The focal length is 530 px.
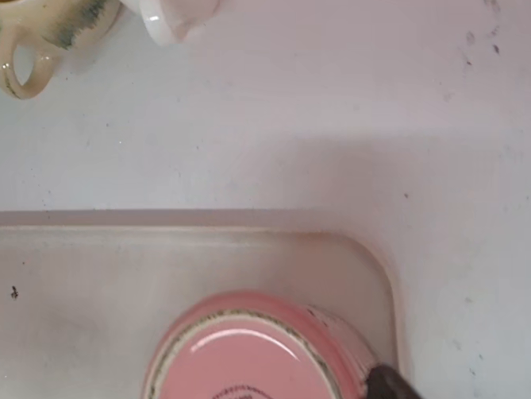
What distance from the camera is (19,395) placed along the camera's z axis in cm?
35.2

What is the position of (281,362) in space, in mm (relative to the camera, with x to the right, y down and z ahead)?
(3, 52, 207)

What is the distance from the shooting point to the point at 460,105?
328 millimetres

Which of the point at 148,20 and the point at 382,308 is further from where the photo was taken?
the point at 382,308

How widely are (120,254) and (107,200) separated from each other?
3.8cm

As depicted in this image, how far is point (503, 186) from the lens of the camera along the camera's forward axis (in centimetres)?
31.6

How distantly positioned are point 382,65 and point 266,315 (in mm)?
193

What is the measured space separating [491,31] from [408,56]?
0.047 metres

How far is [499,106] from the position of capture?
0.324 m

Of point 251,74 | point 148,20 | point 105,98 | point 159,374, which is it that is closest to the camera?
point 159,374

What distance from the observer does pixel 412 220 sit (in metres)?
0.322

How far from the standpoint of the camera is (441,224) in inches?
12.56

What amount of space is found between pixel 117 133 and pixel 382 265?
0.196m

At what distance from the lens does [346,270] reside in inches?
12.65

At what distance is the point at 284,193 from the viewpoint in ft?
1.119

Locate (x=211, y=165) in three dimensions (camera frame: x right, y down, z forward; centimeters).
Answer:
(-3.9, -2.3, 35.6)

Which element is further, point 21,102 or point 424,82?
point 21,102

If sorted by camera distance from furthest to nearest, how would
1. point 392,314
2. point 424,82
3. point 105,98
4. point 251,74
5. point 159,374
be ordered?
1. point 105,98
2. point 251,74
3. point 424,82
4. point 392,314
5. point 159,374

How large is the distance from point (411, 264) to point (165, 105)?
0.183 m

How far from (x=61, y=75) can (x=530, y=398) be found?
1.145 ft

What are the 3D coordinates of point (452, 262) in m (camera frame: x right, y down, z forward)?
(0.093, 0.027, 0.314)

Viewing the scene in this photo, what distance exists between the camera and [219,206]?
1.145ft

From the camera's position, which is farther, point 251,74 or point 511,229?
point 251,74
